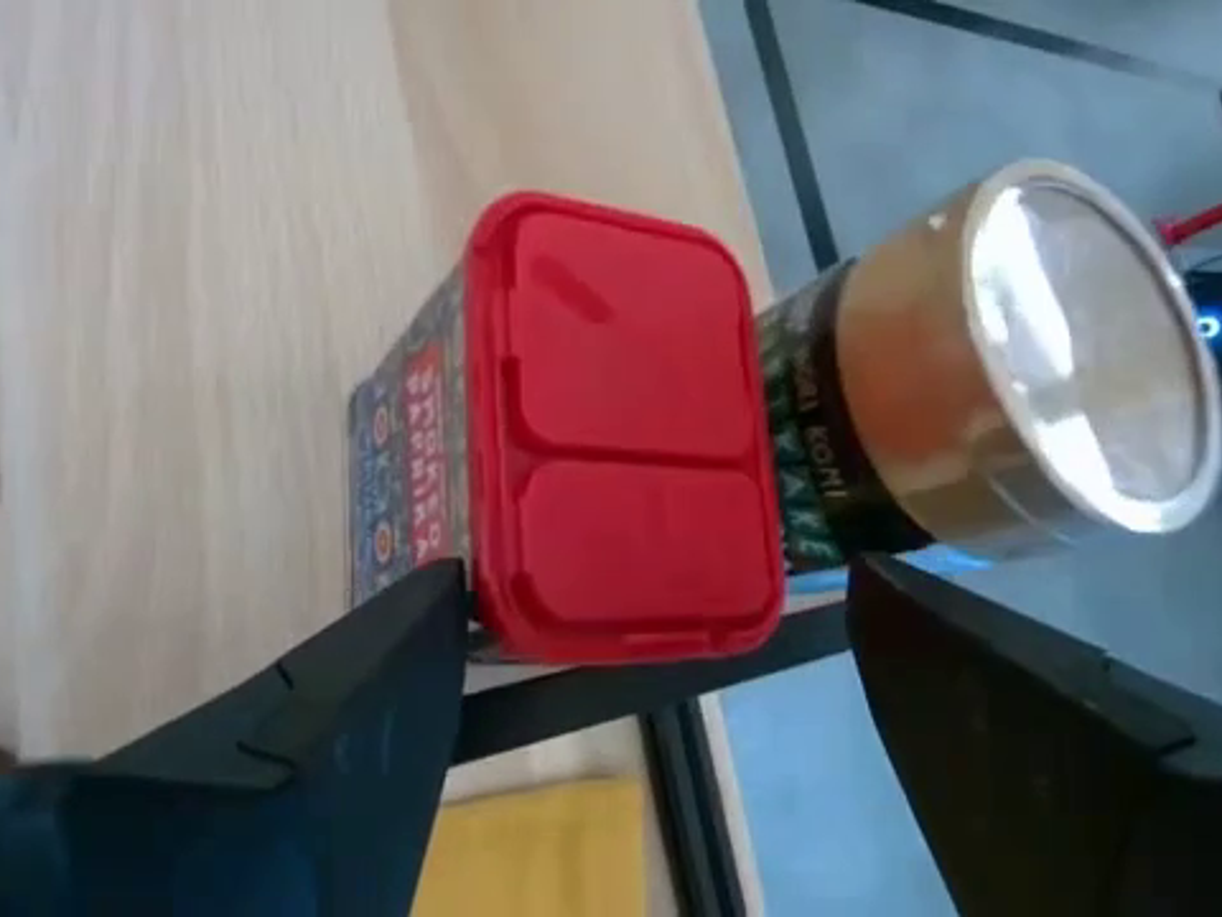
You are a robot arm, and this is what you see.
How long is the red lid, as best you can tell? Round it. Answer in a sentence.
I'd put the red lid at 6 cm.
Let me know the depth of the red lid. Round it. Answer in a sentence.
I'd estimate 10 cm.
